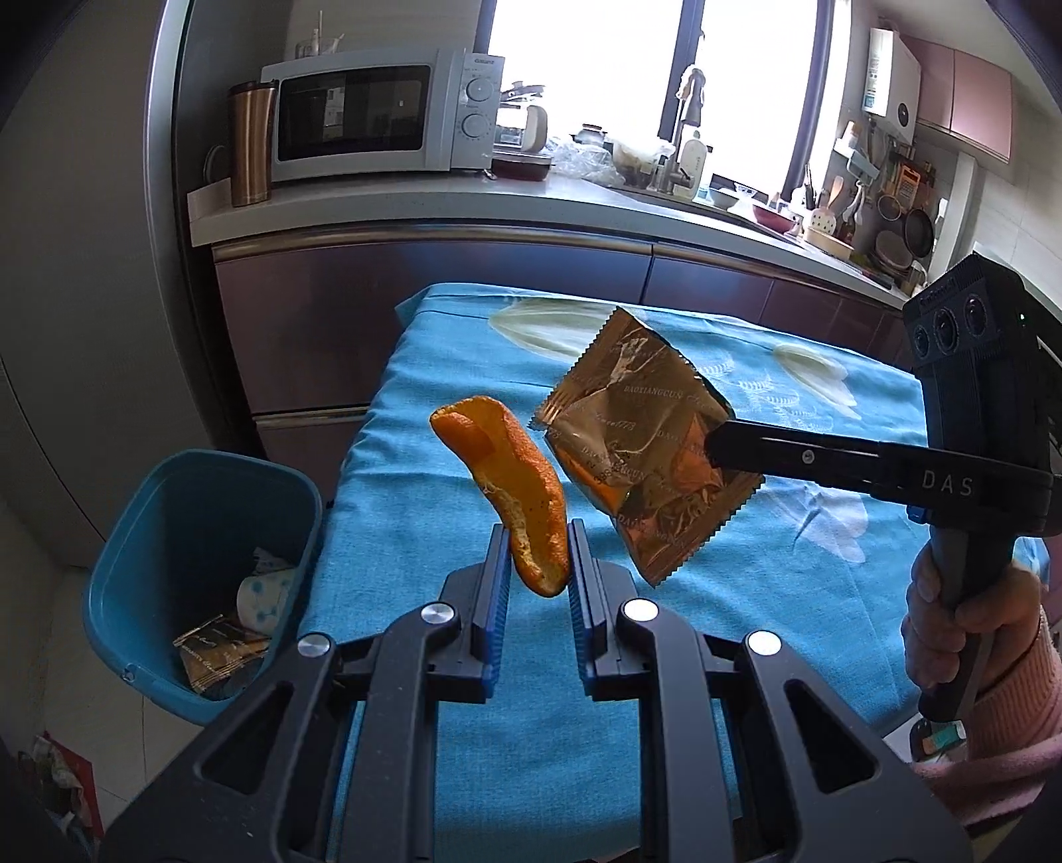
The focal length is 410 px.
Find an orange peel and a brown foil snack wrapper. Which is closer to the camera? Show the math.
Orange peel: pixel (511, 478), depth ≈ 13.3 cm
Brown foil snack wrapper: pixel (636, 437), depth ≈ 16.9 cm
Compare the depths: 13.3 < 16.9
Answer: orange peel
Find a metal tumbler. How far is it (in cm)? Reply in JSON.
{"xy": [250, 143], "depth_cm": 36.5}
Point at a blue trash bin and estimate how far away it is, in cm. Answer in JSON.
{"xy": [198, 577], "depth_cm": 26.9}
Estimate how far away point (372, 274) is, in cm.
53.3
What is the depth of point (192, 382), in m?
0.454
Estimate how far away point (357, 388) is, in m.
0.654
